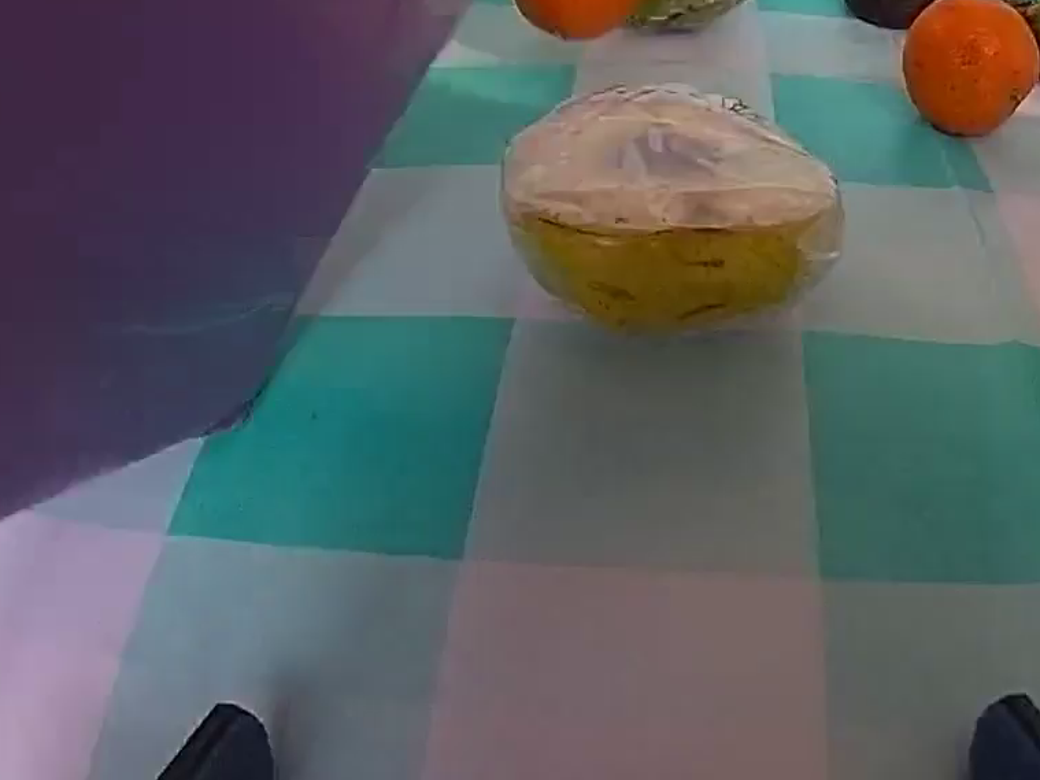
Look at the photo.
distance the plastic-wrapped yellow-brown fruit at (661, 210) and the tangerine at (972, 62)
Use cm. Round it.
12
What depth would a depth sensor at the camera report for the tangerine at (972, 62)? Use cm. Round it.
19
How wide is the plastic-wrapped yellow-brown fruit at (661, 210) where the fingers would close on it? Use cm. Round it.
6
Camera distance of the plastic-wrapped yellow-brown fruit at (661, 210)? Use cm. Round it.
13
